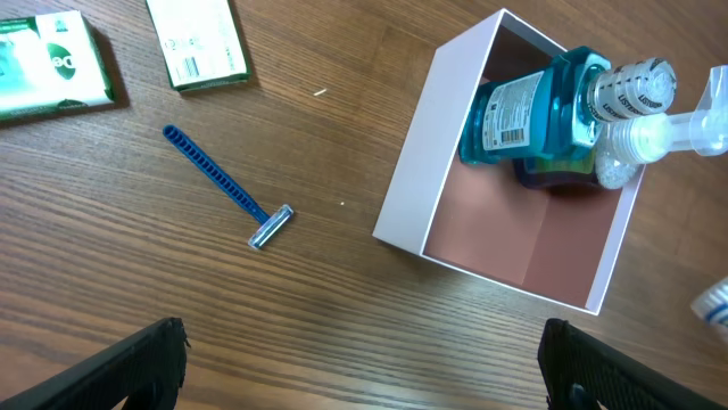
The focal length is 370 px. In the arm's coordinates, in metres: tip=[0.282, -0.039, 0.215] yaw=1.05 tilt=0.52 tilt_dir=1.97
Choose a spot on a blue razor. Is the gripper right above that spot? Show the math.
Blue razor: pixel (271, 222)
Going straight down, the gripper lands at: (275, 233)
Gap right in the image: about -0.003 m
Gap up in the image: about 0.010 m
Image right, in the arm's axes = (cos(yaw), sin(yaw)) = (cos(1.05), sin(1.05)) = (0.498, 0.867)
Image up, in the arm's axes = (-sin(yaw), cos(yaw)) = (-0.867, 0.498)
Move = gap right * image right + gap up * image up = -0.003 * (0.498, 0.867) + 0.010 * (-0.867, 0.498) = (-0.010, 0.002) m
Target = tip + move = (0.282, -0.039) + (-0.010, 0.002) = (0.272, -0.037) m
Distance to move = sqrt((-0.010)^2 + 0.002^2) = 0.010 m
Lined up (within 0.02 m)? 0.010 < 0.02, so yes
